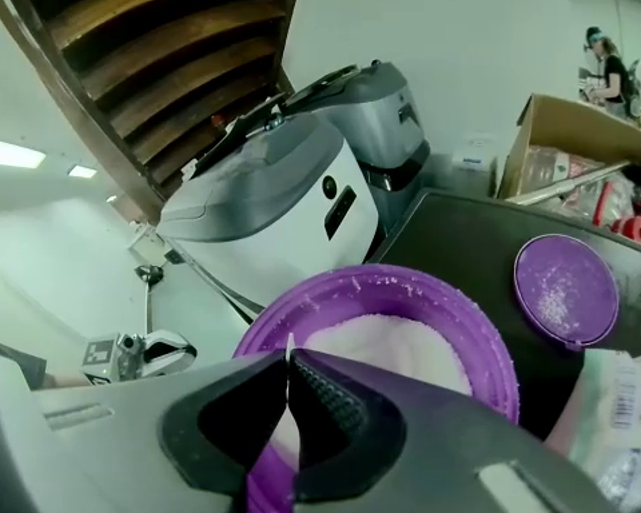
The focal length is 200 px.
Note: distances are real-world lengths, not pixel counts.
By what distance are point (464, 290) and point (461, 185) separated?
73.1 cm

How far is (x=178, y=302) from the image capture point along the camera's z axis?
2135 millimetres

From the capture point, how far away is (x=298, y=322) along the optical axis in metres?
0.172

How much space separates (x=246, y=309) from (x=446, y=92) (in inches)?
54.54

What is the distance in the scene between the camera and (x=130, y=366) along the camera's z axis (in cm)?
20.7

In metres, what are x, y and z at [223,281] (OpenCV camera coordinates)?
(-0.254, 0.067, 0.492)

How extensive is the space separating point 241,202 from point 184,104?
49.94 inches

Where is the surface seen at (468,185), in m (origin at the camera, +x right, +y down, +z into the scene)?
(0.625, -0.292, 0.739)

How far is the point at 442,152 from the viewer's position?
42.18 inches

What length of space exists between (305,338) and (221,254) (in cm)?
27.9

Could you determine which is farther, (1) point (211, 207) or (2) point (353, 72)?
(2) point (353, 72)

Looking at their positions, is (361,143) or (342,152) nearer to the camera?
(342,152)

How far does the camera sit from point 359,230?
57.4cm

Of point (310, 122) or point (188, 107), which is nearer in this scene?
point (310, 122)

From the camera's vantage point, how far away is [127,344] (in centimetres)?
22.7

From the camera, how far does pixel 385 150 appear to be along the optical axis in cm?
79.4

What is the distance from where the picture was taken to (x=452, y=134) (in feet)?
3.164
